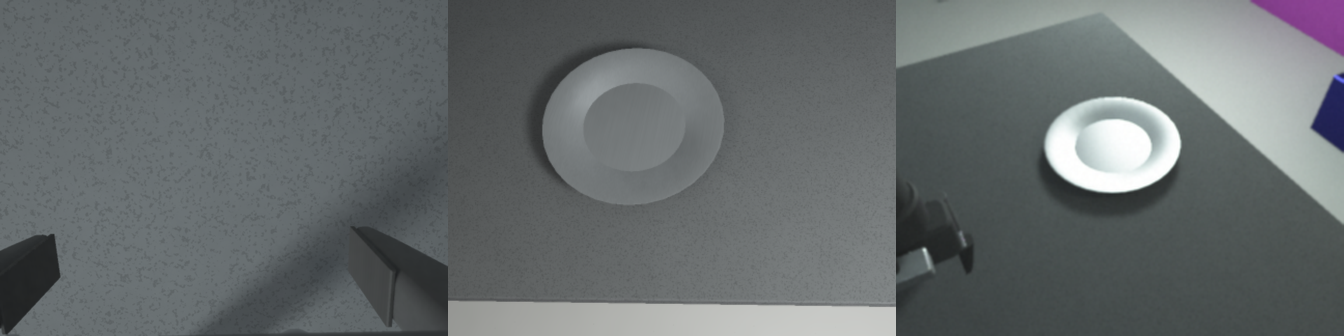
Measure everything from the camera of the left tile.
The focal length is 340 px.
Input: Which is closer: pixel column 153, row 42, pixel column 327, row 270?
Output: pixel column 153, row 42
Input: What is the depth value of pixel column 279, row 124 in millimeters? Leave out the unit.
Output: 158
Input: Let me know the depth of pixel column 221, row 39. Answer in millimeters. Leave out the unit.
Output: 150
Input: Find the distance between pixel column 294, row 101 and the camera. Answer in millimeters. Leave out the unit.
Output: 156
